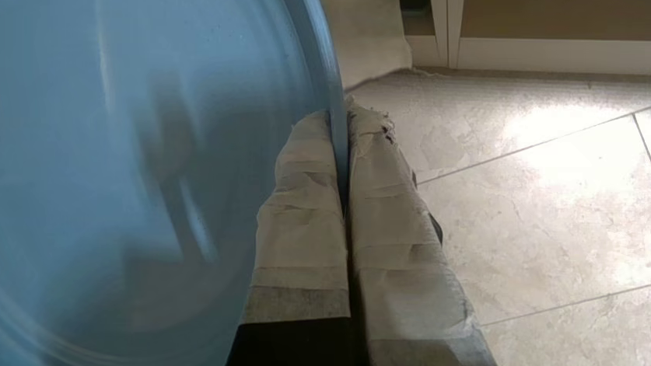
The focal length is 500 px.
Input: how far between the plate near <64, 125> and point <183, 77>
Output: 0.051 m
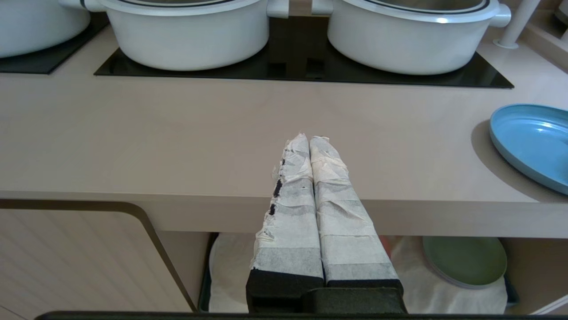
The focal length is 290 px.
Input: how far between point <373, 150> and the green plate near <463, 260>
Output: 0.544 m
